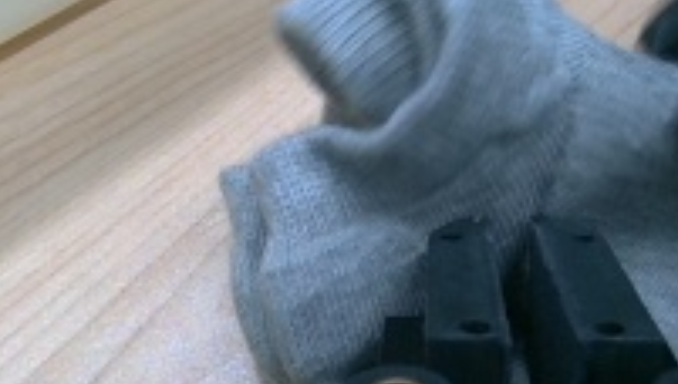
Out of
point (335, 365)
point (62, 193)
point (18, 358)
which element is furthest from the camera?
point (62, 193)

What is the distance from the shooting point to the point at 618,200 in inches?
3.59

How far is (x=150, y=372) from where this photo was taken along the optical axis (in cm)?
11.9

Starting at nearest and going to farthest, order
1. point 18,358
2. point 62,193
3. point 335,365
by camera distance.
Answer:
point 335,365 → point 18,358 → point 62,193

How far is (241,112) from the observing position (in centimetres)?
15.4

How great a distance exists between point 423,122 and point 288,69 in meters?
0.077

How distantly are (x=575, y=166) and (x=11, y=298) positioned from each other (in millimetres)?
94

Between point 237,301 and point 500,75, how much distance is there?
0.047 meters

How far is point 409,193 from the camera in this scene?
0.092 m

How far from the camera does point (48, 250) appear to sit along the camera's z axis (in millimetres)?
134

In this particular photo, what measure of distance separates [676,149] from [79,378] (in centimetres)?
9.6

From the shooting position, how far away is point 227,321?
123 millimetres

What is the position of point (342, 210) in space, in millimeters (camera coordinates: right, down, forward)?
(1, 2, 94)

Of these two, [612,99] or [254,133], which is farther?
[254,133]

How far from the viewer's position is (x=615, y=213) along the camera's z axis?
0.092m

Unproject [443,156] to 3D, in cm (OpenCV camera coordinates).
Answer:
(1.3, -0.4, 9.1)

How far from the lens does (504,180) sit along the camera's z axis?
3.62 inches

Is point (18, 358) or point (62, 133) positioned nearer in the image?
point (18, 358)

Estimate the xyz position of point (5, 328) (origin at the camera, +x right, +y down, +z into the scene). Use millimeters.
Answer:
(-53, 22, 125)

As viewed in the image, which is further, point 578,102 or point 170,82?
point 170,82

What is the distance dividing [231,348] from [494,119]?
58mm

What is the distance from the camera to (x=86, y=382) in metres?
0.118

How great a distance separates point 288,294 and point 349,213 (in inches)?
0.50
